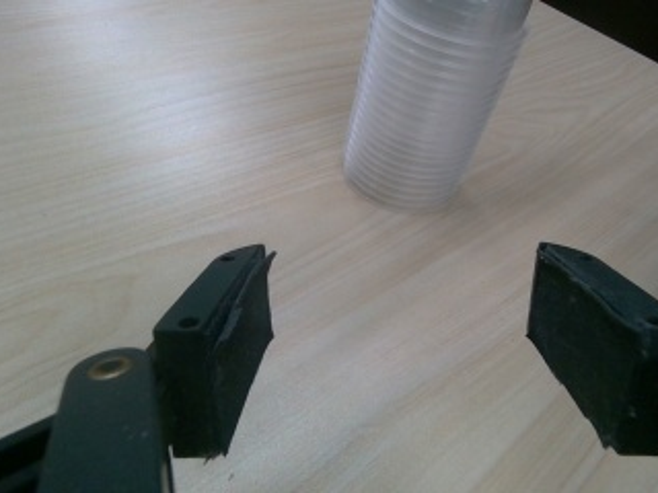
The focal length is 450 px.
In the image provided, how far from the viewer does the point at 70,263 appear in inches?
7.72

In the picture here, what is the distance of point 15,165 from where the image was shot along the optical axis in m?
0.23

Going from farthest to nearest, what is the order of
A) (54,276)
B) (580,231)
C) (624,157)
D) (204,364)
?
(624,157), (580,231), (54,276), (204,364)

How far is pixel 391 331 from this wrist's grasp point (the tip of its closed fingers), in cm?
8.8

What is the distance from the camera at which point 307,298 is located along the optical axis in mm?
200

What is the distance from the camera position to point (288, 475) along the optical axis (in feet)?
0.50

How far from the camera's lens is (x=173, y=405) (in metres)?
0.07

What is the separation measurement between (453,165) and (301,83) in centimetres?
14.4

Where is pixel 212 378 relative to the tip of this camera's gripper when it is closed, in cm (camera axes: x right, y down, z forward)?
(-3.5, 1.3, -4.2)

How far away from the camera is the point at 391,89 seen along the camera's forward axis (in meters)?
0.20

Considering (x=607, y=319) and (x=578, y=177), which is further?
(x=578, y=177)

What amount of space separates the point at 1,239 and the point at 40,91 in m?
0.12

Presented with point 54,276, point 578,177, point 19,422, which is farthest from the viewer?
point 578,177

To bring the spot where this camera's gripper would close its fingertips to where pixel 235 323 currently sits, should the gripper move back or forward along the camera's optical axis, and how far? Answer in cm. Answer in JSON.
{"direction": "back", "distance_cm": 3.4}

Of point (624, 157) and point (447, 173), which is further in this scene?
point (624, 157)

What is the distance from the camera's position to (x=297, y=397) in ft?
0.56

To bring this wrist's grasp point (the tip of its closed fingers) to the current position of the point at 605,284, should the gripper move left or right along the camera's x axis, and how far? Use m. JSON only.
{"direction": "right", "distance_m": 0.033}

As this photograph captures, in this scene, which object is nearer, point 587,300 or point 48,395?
point 587,300

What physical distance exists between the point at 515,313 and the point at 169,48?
0.29m

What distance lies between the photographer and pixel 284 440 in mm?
159

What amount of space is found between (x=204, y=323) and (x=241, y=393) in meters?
0.02

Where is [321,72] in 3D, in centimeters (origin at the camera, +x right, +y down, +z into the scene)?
(-0.5, -13.0, 33.4)

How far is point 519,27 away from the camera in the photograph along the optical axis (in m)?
0.18

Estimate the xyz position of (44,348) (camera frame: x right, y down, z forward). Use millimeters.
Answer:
(-105, 38, 171)

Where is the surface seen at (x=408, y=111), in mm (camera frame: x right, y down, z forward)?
(37, -62, 205)

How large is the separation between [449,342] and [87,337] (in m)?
0.15

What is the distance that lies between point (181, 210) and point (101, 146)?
0.07m
